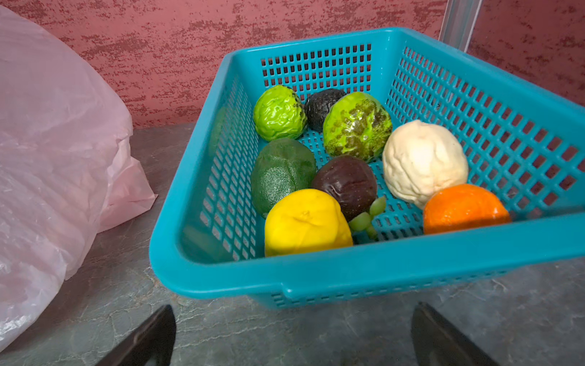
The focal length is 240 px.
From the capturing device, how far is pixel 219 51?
0.40 metres

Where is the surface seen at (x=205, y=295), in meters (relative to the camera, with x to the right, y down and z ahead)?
(-0.034, 0.041, 0.096)

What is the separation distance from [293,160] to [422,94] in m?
0.19

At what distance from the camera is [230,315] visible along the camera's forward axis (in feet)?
0.62

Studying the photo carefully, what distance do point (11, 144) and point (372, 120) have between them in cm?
27.5

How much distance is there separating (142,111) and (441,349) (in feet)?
1.74

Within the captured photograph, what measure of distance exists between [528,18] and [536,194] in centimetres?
24.9

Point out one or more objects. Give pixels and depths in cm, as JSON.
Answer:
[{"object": "basket", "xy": [397, 270], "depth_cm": 9.3}]

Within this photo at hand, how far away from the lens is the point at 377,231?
0.21 metres

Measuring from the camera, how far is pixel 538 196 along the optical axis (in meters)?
0.17

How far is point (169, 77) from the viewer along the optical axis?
41.7cm

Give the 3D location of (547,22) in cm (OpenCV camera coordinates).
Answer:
(28.1, -16.5, 26.8)

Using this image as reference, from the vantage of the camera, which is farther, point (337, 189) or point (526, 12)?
point (526, 12)

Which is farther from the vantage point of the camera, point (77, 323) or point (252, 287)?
point (77, 323)

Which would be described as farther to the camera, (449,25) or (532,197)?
(449,25)

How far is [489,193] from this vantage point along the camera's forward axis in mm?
166

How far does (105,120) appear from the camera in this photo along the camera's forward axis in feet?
0.74

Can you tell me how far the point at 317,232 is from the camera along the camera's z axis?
15.4 centimetres
